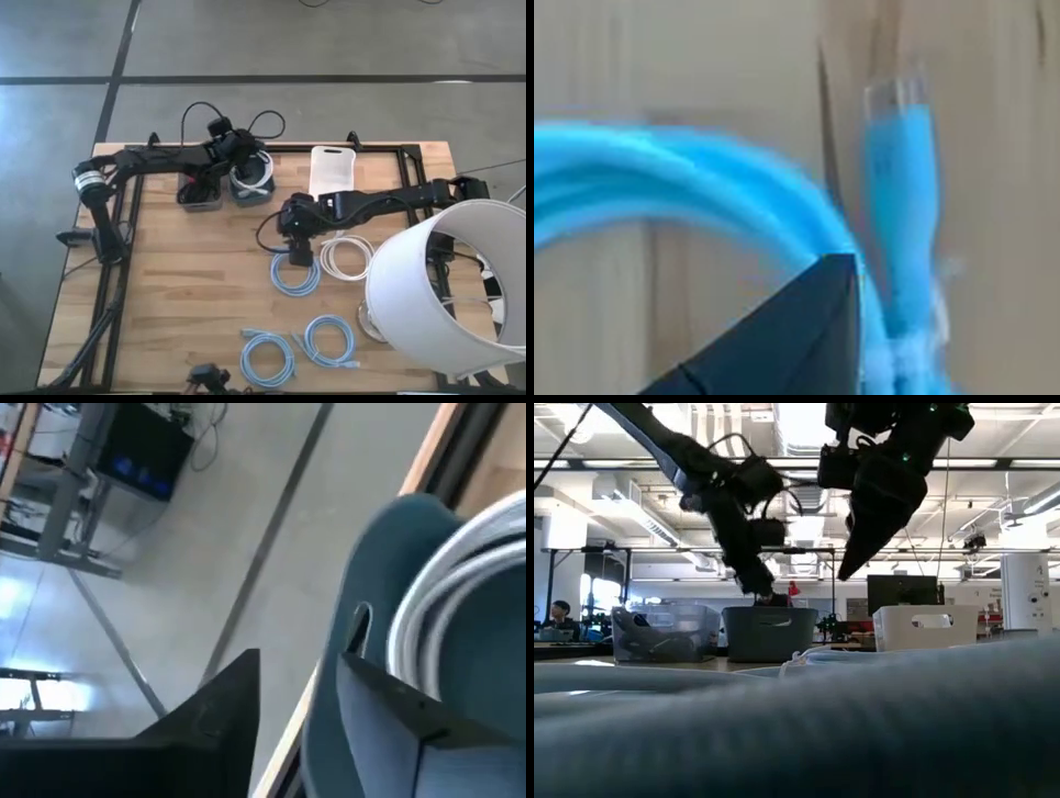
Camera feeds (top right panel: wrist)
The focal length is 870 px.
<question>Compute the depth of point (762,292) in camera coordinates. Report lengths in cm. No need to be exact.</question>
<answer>Roughly 21 centimetres.</answer>
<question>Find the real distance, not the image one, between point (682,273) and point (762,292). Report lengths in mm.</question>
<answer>I'd say 19 millimetres.</answer>
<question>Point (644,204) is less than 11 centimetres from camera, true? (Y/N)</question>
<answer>N</answer>
